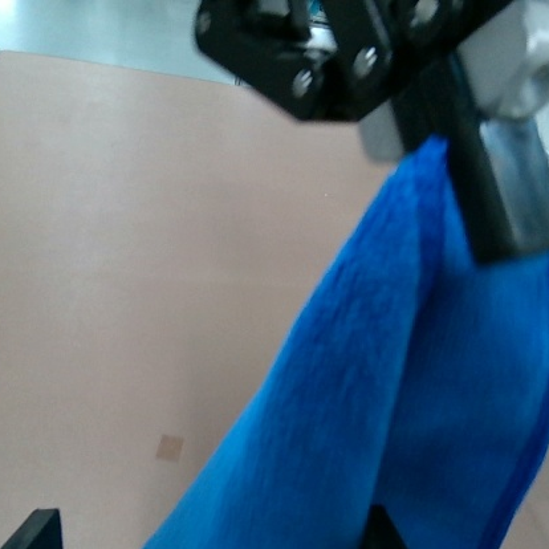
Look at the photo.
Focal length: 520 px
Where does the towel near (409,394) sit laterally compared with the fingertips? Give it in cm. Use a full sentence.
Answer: Centering the tool tip on the towel near (409,394) calls for a sideways translation of 5.8 centimetres to the right.
